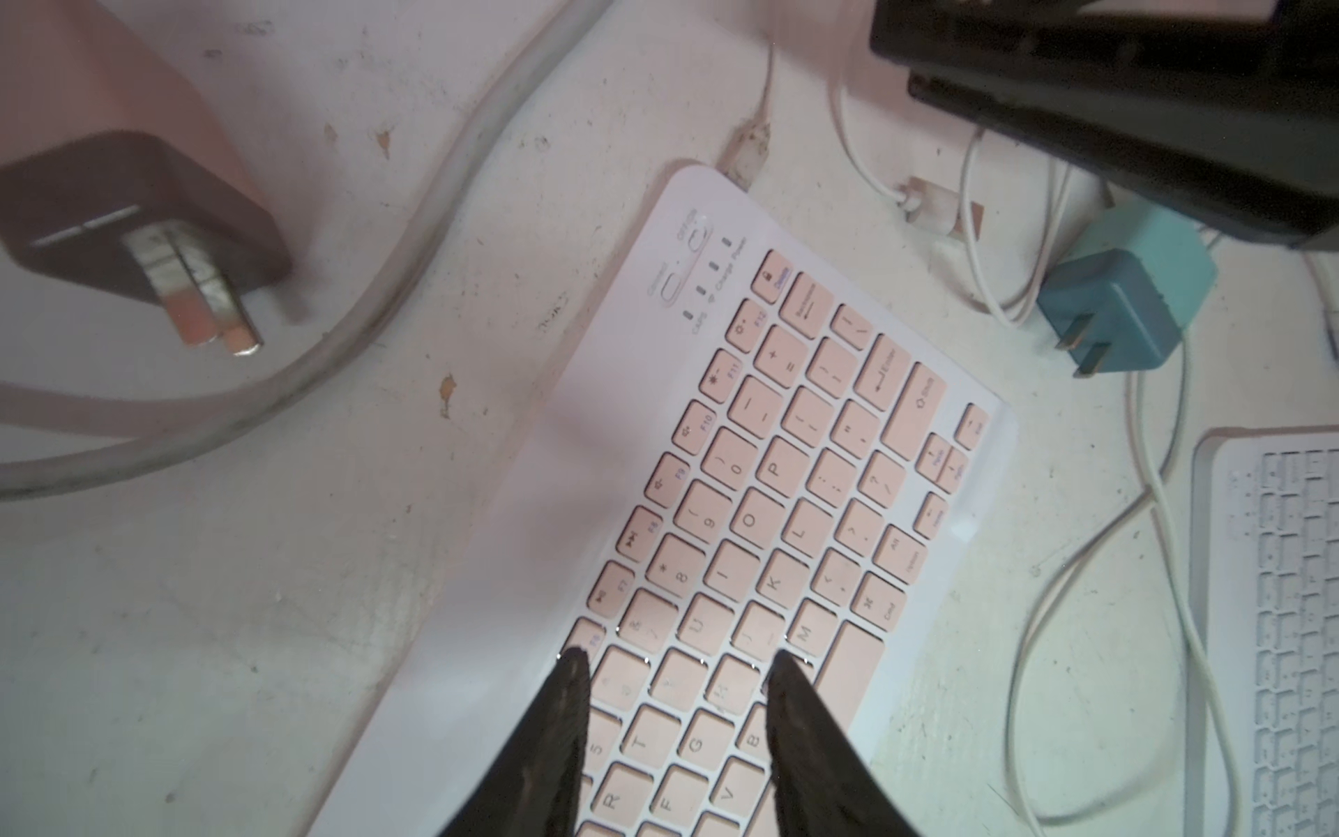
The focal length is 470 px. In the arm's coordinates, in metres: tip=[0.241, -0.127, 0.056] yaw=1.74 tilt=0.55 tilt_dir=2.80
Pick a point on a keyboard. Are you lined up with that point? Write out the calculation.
Keyboard: pixel (741, 501)
Where the gripper would land: (630, 595)
Offset right in the picture ≈ 0.035 m
Offset up in the picture ≈ 0.025 m
Picture right, in the arm's axes = (cos(yaw), sin(yaw)) = (cos(1.74), sin(1.74)) = (-0.168, 0.986)
Picture up, in the arm's axes = (-sin(yaw), cos(yaw)) = (-0.986, -0.168)
Move = offset right · picture right + offset up · picture up = 0.035 · (-0.168, 0.986) + 0.025 · (-0.986, -0.168) = (-0.031, 0.030) m
Goal = tip + move = (0.241, -0.127) + (-0.031, 0.030) = (0.210, -0.097) m
Length of the move = √((-0.031)² + 0.030²) = 0.043 m
Lined up (within 0.02 m)? 0.043 ≥ 0.02, so no
